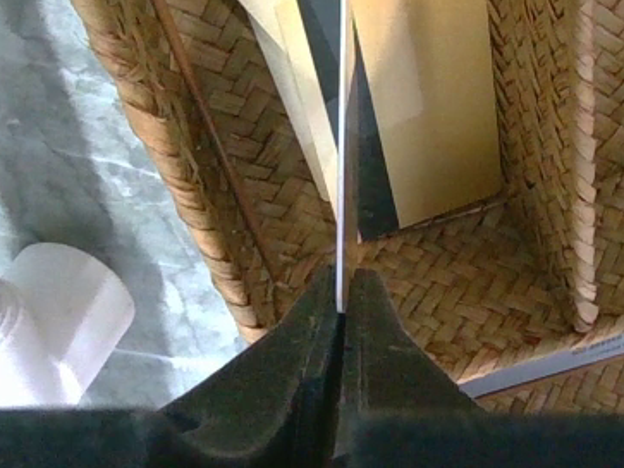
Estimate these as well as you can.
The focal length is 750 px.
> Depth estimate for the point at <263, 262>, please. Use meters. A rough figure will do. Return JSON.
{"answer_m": 0.23}
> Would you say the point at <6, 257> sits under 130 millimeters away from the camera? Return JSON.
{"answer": false}
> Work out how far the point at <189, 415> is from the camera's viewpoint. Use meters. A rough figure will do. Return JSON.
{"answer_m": 0.08}
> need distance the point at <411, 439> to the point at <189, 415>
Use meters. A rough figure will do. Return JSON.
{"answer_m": 0.05}
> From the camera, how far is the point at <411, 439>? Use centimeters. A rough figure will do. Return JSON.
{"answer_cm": 3}
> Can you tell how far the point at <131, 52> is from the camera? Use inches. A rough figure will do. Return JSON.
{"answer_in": 5}
